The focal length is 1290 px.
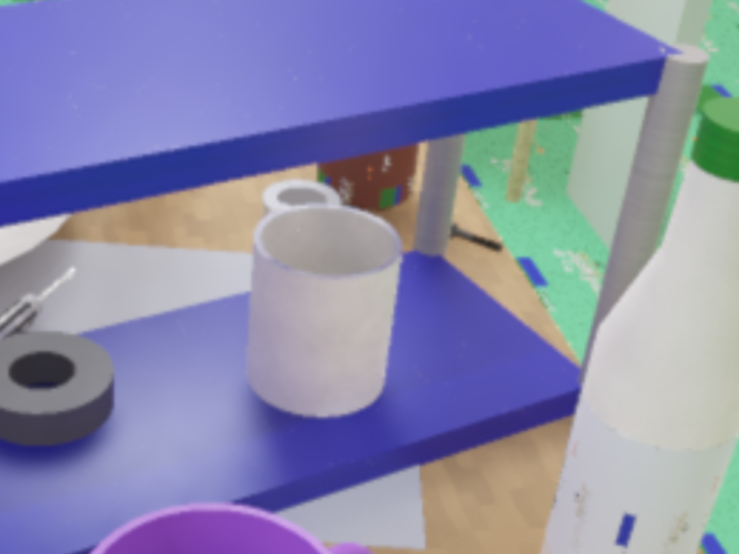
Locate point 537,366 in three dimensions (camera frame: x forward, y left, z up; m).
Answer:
(0.683, -0.088, -0.048)

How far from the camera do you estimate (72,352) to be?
2.029ft

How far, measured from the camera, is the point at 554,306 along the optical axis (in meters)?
2.019

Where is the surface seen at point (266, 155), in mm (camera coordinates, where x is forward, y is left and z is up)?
(484, 38, 45)

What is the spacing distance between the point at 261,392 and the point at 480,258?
0.226 m

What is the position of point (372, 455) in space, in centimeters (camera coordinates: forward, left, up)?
(60.5, -0.2, -8.4)

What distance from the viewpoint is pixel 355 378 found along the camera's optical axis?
24.47 inches

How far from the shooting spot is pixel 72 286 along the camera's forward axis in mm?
734

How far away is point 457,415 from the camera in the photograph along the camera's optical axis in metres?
0.639

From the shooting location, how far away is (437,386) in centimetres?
65.8

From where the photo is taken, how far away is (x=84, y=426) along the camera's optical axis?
59.1 cm

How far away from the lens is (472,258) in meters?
0.810

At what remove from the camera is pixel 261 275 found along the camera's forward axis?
60.5cm
